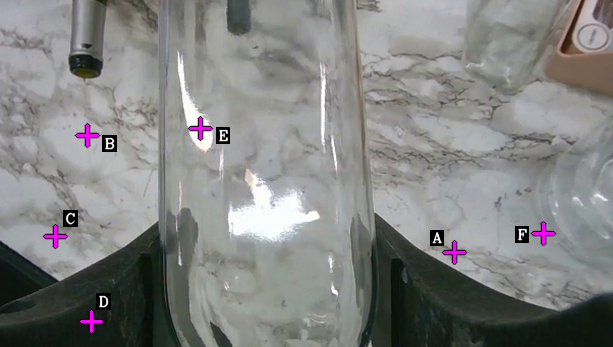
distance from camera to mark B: 19.1 in
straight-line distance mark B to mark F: 18.0 in
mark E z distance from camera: 4.5 in
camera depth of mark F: 13.5 in
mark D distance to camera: 2.8 in
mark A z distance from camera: 14.1 in
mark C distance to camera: 18.7 in
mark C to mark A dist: 16.2 in
